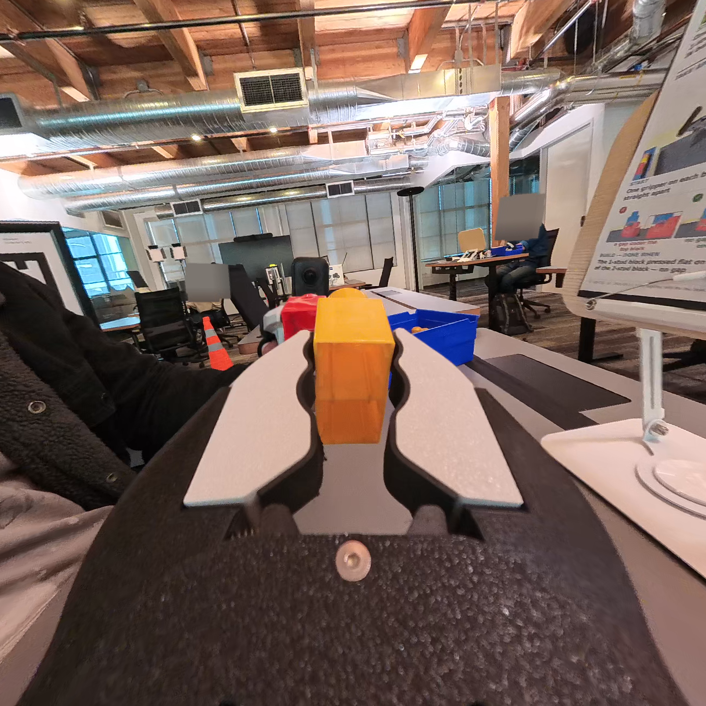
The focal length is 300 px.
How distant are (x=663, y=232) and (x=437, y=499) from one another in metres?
0.365

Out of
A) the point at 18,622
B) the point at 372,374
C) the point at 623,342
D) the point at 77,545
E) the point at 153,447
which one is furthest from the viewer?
the point at 623,342

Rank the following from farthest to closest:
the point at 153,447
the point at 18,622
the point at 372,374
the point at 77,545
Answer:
the point at 153,447
the point at 77,545
the point at 18,622
the point at 372,374

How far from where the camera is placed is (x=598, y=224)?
339mm

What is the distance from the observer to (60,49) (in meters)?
2.903

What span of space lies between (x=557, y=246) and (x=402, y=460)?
6.209m

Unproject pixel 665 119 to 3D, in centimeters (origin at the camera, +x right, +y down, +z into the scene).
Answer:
(30.2, -22.6, 28.6)

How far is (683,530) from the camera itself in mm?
237

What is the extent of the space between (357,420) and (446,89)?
447.3 centimetres

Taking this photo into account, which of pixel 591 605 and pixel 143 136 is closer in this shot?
pixel 591 605

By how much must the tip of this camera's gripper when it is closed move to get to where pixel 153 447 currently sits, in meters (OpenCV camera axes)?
(-0.300, 0.151, 0.301)

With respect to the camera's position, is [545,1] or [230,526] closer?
[230,526]

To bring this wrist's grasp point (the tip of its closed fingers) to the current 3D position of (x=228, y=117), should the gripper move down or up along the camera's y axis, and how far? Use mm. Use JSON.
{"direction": "up", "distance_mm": 2483}

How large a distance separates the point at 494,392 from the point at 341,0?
13.898ft

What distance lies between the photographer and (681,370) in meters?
1.938

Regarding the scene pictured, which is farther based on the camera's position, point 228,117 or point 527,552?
point 228,117

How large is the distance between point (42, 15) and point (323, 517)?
15.559 feet

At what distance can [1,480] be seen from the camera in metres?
0.287

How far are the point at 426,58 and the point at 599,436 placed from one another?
5.074 metres

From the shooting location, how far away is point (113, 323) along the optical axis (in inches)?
130.66

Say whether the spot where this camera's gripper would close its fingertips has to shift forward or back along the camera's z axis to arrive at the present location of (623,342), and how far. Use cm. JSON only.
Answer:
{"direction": "forward", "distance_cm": 244.9}

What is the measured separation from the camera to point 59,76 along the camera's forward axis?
288.4 centimetres

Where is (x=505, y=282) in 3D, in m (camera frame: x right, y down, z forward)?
(1.749, -0.808, 3.399)

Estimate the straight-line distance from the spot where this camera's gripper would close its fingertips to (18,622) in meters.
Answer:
0.366

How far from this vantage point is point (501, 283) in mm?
3464

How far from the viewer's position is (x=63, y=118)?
114.59 inches

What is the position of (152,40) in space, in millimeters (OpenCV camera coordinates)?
(-2031, -3160, 3000)
